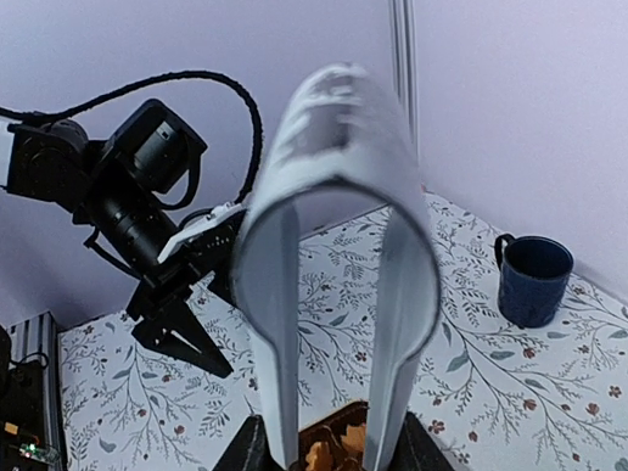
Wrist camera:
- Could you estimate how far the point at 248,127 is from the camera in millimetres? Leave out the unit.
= 643
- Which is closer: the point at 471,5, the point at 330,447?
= point at 330,447
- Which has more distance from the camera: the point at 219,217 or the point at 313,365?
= point at 313,365
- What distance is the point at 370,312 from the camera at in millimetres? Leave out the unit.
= 536
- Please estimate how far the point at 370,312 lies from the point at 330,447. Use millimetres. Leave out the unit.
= 223
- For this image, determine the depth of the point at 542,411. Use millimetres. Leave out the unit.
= 365
